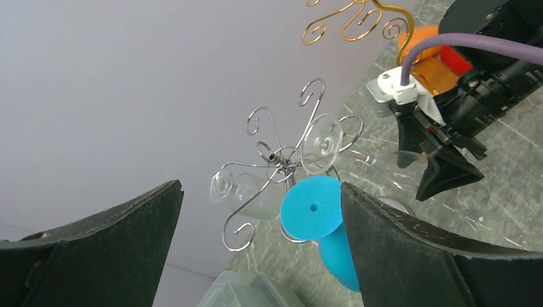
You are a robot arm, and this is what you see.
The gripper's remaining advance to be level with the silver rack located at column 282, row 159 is 148 mm.
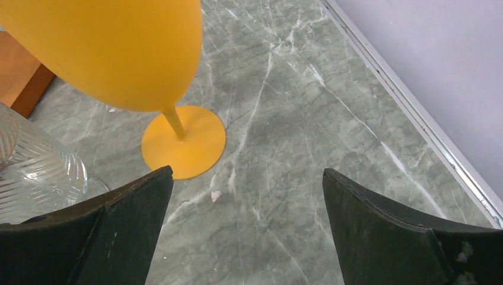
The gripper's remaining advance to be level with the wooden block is 117 mm.
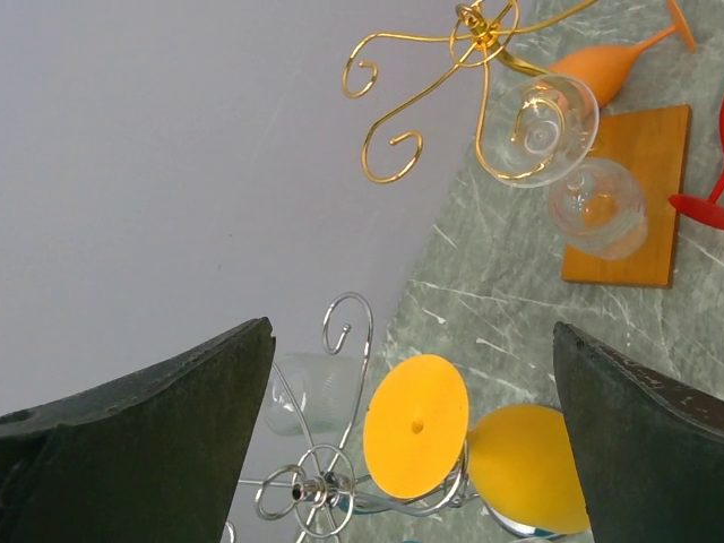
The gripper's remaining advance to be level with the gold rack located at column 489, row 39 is 267 mm.
